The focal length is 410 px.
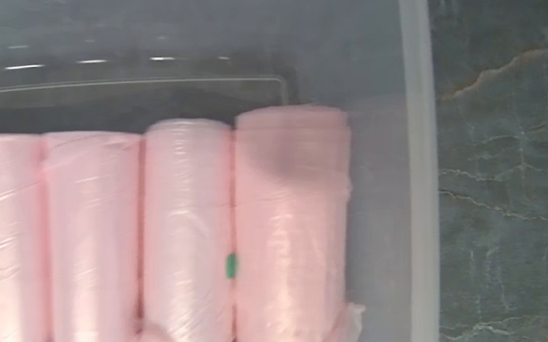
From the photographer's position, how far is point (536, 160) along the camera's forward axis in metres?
0.25

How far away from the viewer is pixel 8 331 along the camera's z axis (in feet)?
0.50

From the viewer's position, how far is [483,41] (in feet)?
0.81

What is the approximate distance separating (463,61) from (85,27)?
0.19 m

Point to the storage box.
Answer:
[417,177]

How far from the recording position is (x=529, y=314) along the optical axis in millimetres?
251

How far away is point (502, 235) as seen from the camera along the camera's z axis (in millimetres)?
248

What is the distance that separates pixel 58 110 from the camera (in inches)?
7.92

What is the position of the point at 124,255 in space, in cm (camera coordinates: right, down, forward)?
(-6.1, 3.2, 15.9)

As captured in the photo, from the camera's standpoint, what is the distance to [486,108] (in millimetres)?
247

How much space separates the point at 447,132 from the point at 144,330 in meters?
0.18

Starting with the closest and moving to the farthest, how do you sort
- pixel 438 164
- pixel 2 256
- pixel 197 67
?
1. pixel 2 256
2. pixel 197 67
3. pixel 438 164

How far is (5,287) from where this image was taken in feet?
0.49

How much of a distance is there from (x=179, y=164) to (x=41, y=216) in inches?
2.45

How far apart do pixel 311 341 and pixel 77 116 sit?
0.499ft

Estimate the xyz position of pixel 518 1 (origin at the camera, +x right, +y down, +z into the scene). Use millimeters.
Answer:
(111, -74, 250)

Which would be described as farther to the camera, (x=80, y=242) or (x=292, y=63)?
(x=292, y=63)

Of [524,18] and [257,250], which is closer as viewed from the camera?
[257,250]
